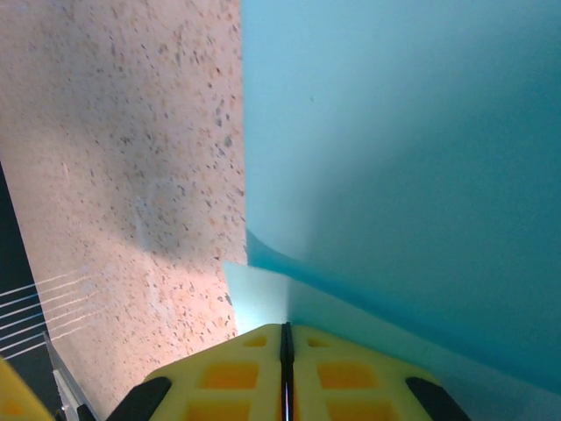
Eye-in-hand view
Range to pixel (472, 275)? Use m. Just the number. 0.063
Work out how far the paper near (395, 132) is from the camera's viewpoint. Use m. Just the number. 0.068
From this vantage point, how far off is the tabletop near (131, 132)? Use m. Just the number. 0.154
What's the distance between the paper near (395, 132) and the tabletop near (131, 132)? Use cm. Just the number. 12.6
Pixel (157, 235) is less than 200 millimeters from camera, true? Yes
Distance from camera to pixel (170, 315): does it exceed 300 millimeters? No
